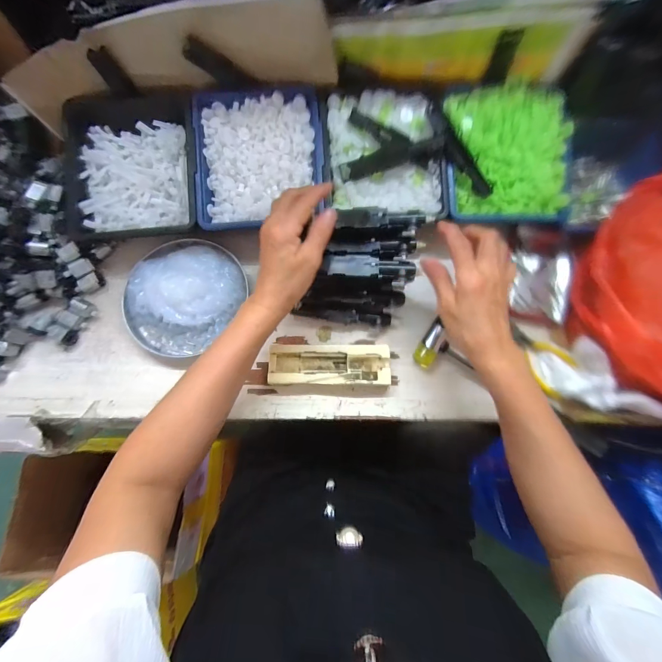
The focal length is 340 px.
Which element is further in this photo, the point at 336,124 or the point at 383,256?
the point at 336,124

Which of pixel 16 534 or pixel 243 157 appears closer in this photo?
pixel 243 157

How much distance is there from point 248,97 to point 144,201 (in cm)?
17.5

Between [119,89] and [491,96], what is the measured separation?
435 mm

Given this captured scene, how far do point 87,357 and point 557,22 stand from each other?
0.63 meters

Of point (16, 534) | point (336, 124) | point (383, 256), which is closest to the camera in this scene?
point (383, 256)

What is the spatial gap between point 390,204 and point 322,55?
7.54 inches

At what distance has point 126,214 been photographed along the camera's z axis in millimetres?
402

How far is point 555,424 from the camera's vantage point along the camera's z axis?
0.30m

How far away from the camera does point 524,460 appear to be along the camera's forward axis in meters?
0.31

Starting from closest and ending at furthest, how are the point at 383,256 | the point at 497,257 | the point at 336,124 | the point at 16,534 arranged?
the point at 497,257
the point at 383,256
the point at 336,124
the point at 16,534

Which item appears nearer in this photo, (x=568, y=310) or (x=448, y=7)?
(x=448, y=7)

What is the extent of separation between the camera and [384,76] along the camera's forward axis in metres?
0.41

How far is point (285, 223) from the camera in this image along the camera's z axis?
30.1 cm

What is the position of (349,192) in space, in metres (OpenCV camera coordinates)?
(0.022, -0.164, 0.403)

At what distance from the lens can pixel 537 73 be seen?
39.2 cm

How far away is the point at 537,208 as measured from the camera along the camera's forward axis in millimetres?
401

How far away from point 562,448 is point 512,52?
1.353ft

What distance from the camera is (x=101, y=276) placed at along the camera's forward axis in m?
0.42

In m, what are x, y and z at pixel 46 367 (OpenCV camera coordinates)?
(-0.339, 0.044, 0.403)

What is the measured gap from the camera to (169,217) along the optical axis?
40.6 centimetres

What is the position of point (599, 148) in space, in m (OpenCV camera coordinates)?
(0.409, -0.278, 0.515)

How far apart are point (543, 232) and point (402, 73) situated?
0.26m
